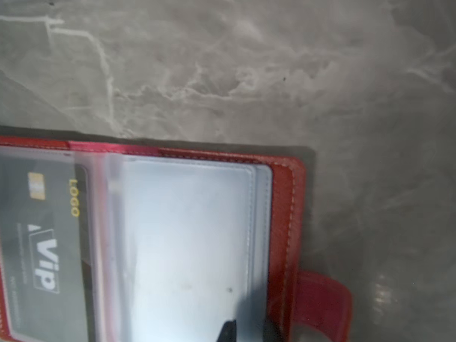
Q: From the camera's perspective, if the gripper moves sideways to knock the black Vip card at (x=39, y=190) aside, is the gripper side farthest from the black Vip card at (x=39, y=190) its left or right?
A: right
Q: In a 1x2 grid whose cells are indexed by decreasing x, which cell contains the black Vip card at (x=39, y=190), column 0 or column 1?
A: column 1
